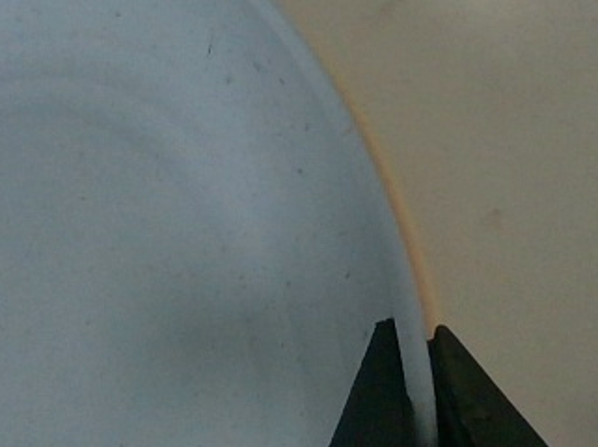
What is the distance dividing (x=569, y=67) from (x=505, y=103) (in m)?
0.01

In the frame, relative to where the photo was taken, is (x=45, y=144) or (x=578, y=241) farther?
(x=45, y=144)

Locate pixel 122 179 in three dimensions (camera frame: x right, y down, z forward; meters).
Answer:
(-0.036, -0.009, 0.152)

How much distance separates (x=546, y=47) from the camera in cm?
14.3

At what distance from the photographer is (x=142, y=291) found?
0.15 m

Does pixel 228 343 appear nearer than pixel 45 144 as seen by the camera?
Yes

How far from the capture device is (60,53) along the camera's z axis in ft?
0.52

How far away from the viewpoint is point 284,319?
0.13 m

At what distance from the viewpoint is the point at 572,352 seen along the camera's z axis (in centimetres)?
13.8

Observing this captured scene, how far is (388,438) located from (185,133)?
83 millimetres

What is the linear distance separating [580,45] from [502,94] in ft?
0.06

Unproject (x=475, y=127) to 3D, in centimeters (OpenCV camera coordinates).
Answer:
(3.5, -1.9, 14.7)

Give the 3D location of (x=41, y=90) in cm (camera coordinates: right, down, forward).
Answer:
(-5.7, -2.9, 16.3)

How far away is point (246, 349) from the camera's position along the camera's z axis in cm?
13.5

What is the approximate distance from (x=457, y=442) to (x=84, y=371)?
9.1 cm

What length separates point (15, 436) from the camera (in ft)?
0.50

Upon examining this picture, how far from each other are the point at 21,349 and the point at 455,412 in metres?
0.10

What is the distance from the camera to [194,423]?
0.450 ft

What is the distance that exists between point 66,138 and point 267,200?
0.05 m

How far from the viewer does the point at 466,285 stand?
0.474 feet

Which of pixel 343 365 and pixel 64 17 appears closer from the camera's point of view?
pixel 343 365
